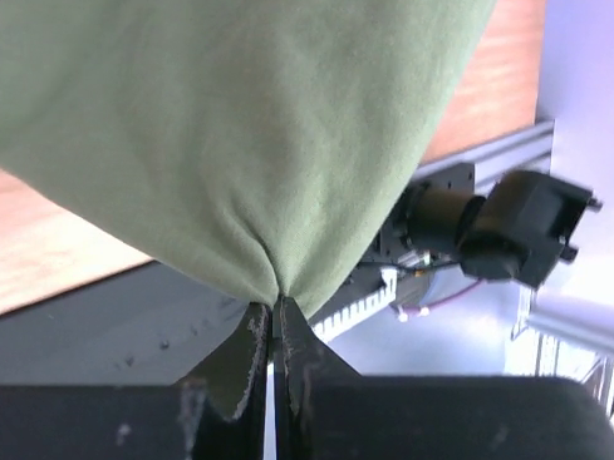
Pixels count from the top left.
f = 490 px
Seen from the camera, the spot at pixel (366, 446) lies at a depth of 3.3 centimeters.
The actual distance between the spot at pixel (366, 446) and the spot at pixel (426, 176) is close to 47.0 centimeters.
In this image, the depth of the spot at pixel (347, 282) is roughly 44.6 centimeters.
